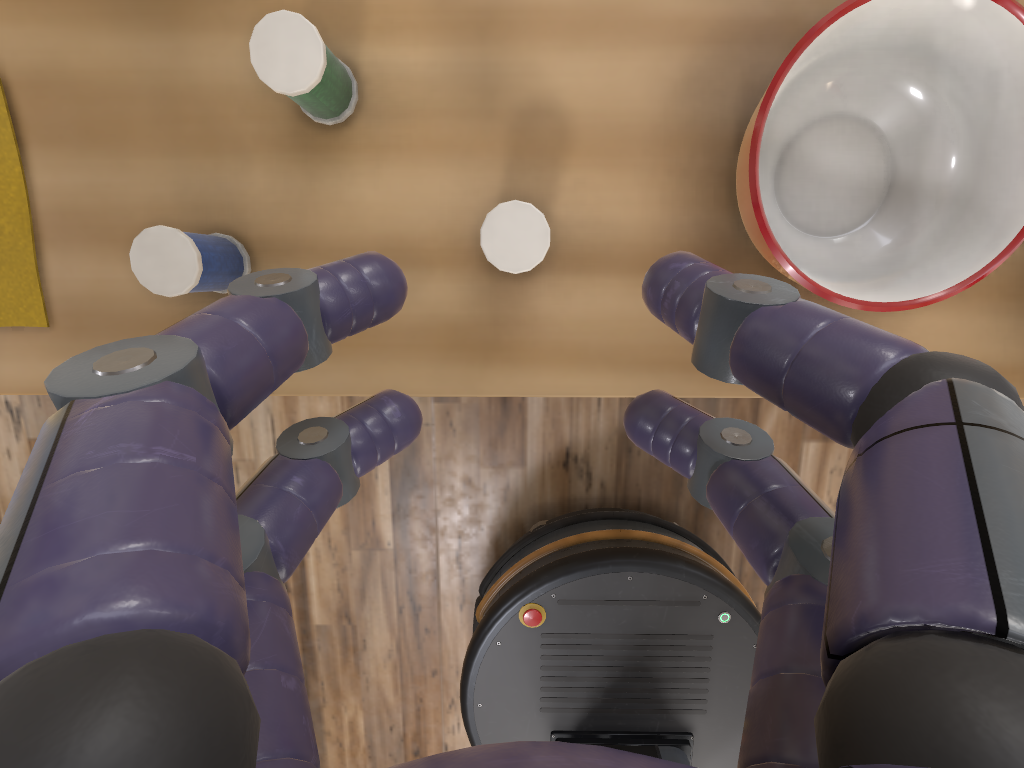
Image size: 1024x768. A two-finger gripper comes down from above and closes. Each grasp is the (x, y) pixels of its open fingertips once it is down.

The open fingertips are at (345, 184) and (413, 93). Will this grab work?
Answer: No

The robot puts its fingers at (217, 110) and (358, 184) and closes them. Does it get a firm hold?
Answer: No

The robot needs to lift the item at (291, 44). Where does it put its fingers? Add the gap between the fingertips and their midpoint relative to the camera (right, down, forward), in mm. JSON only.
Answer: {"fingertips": [[281, 125], [351, 32]], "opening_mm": 51, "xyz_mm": [-88, -136, 230]}

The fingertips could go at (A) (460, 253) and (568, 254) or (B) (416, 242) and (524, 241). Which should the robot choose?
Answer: A

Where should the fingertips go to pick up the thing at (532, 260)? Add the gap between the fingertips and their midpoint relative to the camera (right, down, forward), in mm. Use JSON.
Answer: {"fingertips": [[462, 251], [567, 233]], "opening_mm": 51, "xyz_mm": [1, -67, 244]}

